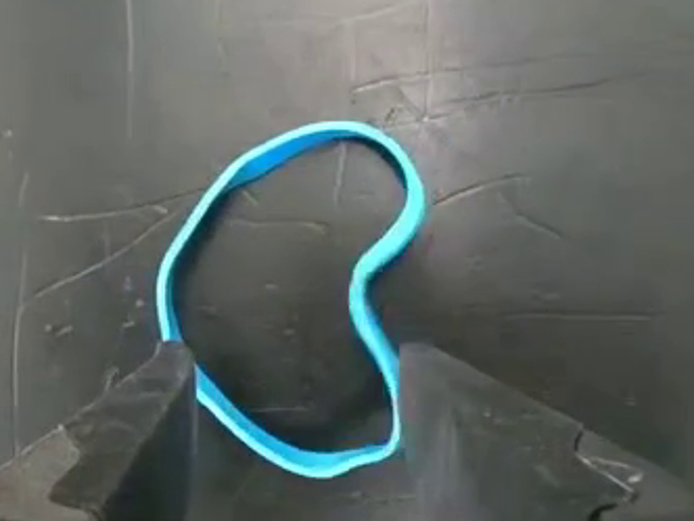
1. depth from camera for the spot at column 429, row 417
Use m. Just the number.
0.092
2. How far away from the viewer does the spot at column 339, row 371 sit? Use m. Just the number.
0.123
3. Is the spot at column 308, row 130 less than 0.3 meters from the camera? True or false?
true
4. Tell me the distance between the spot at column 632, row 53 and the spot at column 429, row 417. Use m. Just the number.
0.075
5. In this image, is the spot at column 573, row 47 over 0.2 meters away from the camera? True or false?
false
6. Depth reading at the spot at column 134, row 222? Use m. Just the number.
0.123
